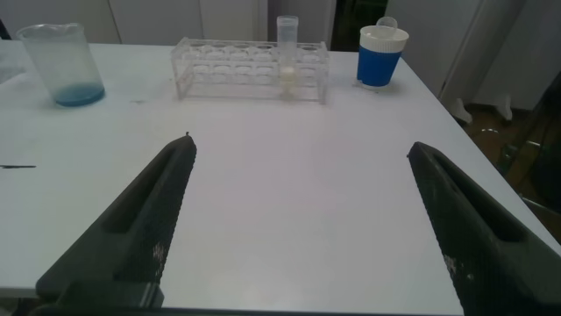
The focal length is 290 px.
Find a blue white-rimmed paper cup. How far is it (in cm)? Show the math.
Position in the image: (380, 51)
Edge pixels: (359, 55), (398, 58)
Size in the image = √((398 - 359)² + (58 - 55)²) = 39 px
Actual size ≈ 6.2 cm
Distance from the camera = focal length × actual size / size in the image = 290 × 6.2 / 39 = 46.1 cm
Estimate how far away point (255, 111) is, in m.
0.436
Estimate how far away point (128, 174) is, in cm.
32.5
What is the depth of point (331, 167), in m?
0.343
